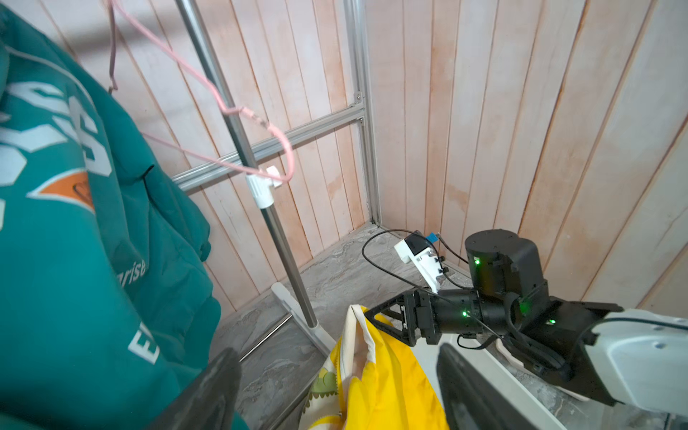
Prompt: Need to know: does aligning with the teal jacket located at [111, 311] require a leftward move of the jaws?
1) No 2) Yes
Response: 2) Yes

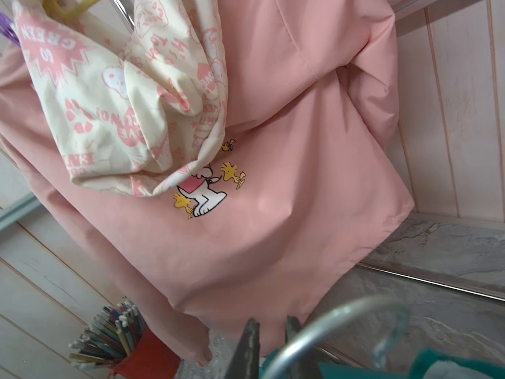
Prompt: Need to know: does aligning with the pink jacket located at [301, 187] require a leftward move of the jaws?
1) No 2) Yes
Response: 1) No

